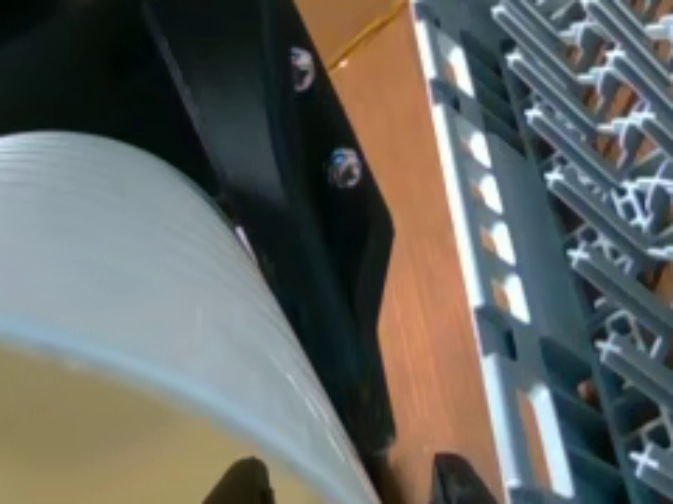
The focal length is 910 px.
### Is the point at (346,77) further back in the scene than the point at (21,334)? Yes or no?
Yes

### In this picture, how far from the camera is the point at (595,9)? [m]
0.508

### Can you tell how much farther the camera is from the point at (424,480) than from the point at (551,463)? [m]
0.140

### How distant is the point at (424,480) from the point at (346,77)? [m]
0.439

### Let me know whether the point at (441,267) is farther from the camera than 0.46m. Yes or no?
Yes

### Checking: how far is the point at (138,138) from my camera right now? [m]
0.158

